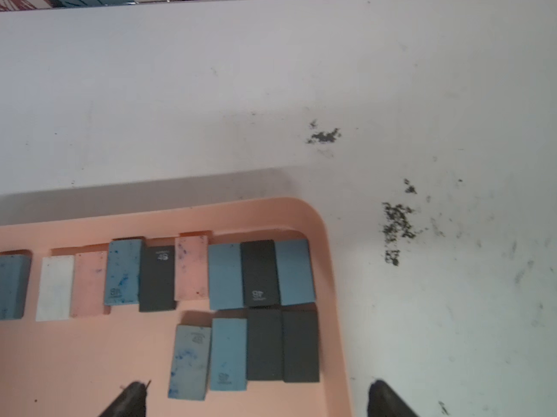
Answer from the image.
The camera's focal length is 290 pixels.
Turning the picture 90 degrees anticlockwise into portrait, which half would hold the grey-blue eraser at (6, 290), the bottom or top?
bottom
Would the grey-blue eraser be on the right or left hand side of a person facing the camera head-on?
right
